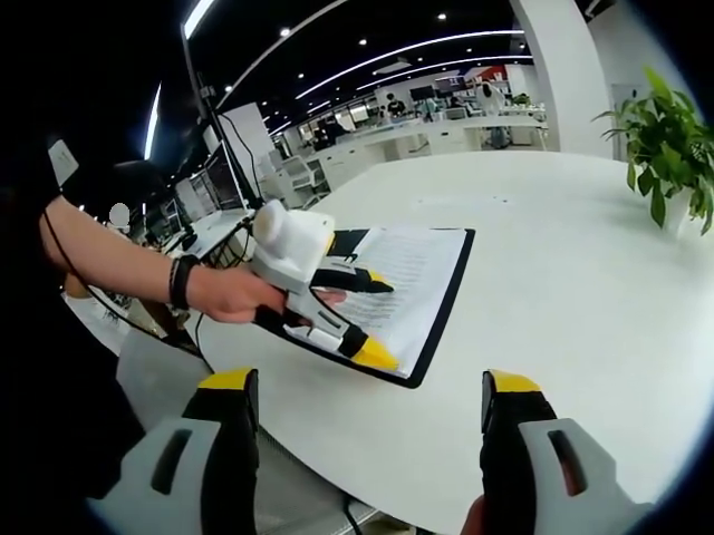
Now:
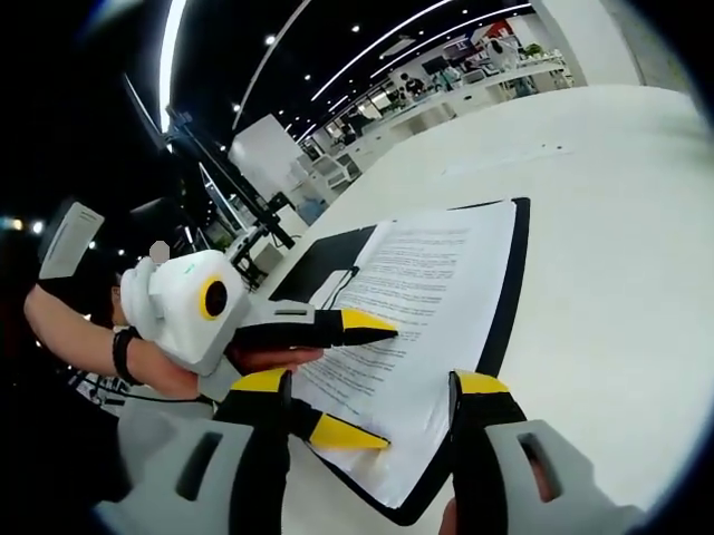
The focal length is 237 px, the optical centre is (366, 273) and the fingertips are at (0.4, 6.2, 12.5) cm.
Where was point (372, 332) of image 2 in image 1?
[383, 286]
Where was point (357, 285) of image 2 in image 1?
[357, 266]
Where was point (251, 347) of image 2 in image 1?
[317, 284]
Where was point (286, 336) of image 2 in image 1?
[333, 278]
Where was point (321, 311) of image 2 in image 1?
[357, 269]
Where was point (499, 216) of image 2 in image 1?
[454, 238]
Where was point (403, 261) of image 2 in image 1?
[390, 254]
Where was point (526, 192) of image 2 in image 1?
[474, 226]
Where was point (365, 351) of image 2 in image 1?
[371, 299]
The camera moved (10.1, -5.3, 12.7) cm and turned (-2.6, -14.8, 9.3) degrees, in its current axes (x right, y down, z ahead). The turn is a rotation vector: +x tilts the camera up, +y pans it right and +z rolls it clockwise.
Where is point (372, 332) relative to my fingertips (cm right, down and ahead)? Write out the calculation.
Match in image 1: (383, 286)
Lens distortion: small
Without the rotation = (383, 286) rotated by (2.6, 14.8, -9.3) degrees = (448, 267)
Shift in x = 448 - 372 = 76 px
Pixels from centre = 448 - 366 = 82 px
Depth = (focal length * move right - pixels from centre * move ahead) / shift = (237 * 10.1 - 82 * 12.7) / 76 = (2393.7 - 1041.4) / 76 = 1352.3 / 76 = 17.8 cm
Right of the camera ~ 0.5 cm
Down from the camera ~ 4.6 cm
From the fingertips = (right, down, depth) - fingertips = (0.5, 4.6, 17.8) - (0.4, 6.2, 12.5) = (0.1, -1.6, 5.3) cm
Would the fingertips close on that exact spot? no
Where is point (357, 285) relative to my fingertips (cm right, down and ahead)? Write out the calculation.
Match in image 1: (357, 266)
Lens distortion: small
Without the rotation = (357, 266) rotated by (2.6, 14.8, -9.3) degrees = (417, 251)
Shift in x = 417 - 357 = 60 px
Pixels from centre = 417 - 366 = 51 px
Depth = (focal length * move right - pixels from centre * move ahead) / shift = (237 * 10.1 - 51 * 12.7) / 60 = (2393.7 - 647.7) / 60 = 1746 / 60 = 29.1 cm
Right of the camera ~ -1.0 cm
Down from the camera ~ 1.6 cm
From the fingertips = (right, down, depth) - fingertips = (-1.0, 1.6, 29.1) - (0.4, 6.2, 12.5) = (-1.4, -4.6, 16.6) cm
Would the fingertips close on that exact spot? no
